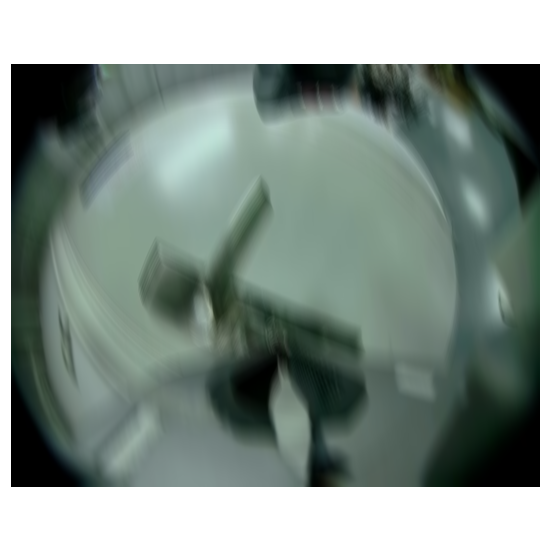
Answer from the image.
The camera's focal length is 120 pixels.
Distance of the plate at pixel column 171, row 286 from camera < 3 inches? no
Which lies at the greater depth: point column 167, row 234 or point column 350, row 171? point column 350, row 171
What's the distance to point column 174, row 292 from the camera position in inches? 5.1
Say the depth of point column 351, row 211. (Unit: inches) 7.3
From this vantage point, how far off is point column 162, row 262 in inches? 5.1
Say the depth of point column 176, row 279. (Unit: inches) 5.2
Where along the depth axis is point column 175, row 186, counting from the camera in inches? 5.9
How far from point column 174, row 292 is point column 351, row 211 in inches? 11.6
